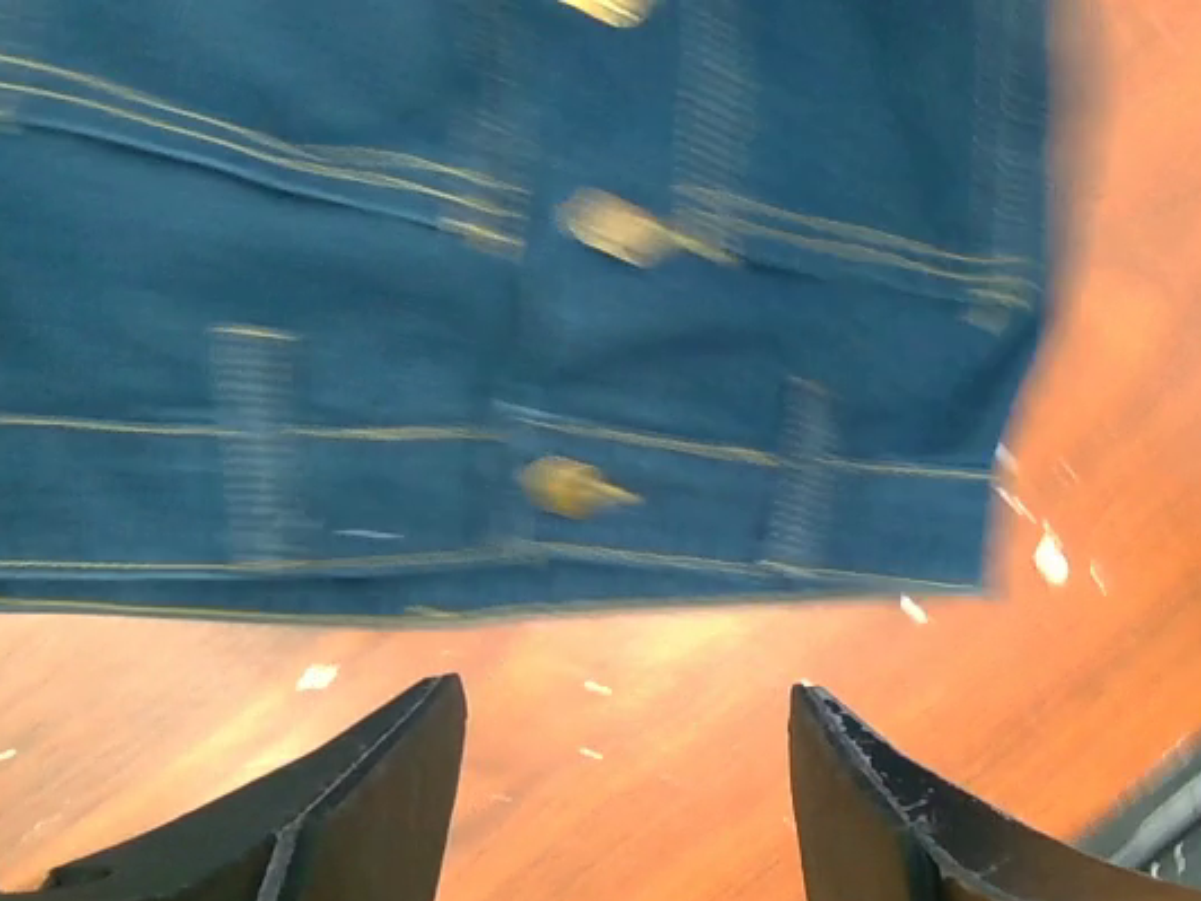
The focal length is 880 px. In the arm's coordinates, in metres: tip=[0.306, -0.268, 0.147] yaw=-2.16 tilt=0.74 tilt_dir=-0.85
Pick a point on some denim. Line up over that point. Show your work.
Denim: at (278, 310)
Where the gripper would land: (540, 573)
Error right in the picture ≈ -0.073 m
Error up in the picture ≈ 0.076 m
Picture right, in the arm's axes = (cos(yaw), sin(yaw)) = (cos(-2.16), sin(-2.16)) = (-0.556, -0.831)
Picture up, in the arm's axes = (-sin(yaw), cos(yaw)) = (0.831, -0.556)
Move = error right × picture right + error up × picture up = -0.073 × (-0.556, -0.831) + 0.076 × (0.831, -0.556) = (0.104, 0.018) m
Target = tip + move = (0.306, -0.268) + (0.104, 0.018) = (0.410, -0.250) m
Length of the move = √(0.104² + 0.018²) = 0.106 m
Lined up before moving (within 0.02 m)? 0.106 ≥ 0.02, so no
